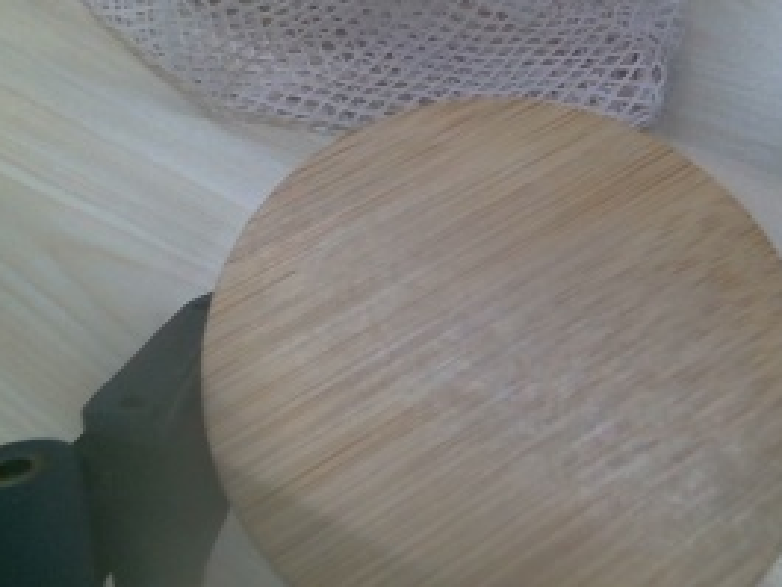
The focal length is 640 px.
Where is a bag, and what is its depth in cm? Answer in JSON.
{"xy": [388, 19], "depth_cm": 20.9}
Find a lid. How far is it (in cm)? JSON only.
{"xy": [509, 373], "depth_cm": 6.1}
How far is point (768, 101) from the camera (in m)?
0.197
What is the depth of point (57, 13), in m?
0.220
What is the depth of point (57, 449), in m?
0.065
